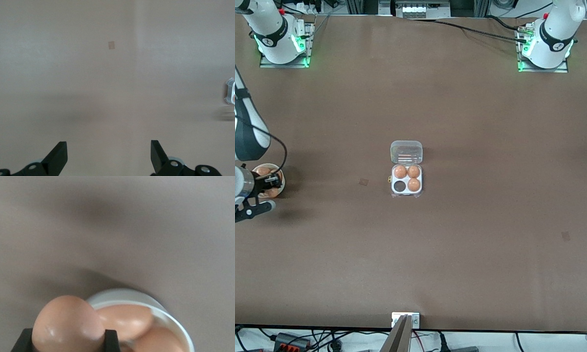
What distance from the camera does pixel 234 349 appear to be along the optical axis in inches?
10.93

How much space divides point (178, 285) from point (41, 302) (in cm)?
13.9

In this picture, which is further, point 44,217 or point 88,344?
point 44,217

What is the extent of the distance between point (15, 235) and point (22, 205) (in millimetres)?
29

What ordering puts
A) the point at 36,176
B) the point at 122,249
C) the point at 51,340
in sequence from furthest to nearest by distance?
the point at 122,249, the point at 36,176, the point at 51,340

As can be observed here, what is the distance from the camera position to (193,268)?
9.59 inches

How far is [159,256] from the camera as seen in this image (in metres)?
0.238

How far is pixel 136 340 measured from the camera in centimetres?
23.4

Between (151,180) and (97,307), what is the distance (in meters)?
0.117

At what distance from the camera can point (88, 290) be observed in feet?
0.817

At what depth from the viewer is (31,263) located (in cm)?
23.8

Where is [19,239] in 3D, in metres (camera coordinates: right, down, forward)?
(-0.093, -0.023, 0.229)

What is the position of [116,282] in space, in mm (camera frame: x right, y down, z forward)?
(-2, 18, 246)

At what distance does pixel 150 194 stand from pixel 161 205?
0.53 inches

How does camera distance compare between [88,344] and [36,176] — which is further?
[36,176]

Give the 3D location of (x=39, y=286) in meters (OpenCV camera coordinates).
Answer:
(-0.079, 0.023, 0.247)

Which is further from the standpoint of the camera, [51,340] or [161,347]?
[161,347]

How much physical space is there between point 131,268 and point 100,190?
0.258 feet

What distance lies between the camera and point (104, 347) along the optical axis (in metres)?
0.143

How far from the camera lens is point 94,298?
235 mm

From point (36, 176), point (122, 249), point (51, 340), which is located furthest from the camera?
point (122, 249)

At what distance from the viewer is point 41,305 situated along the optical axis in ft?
0.835

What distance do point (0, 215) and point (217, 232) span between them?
19.8 centimetres
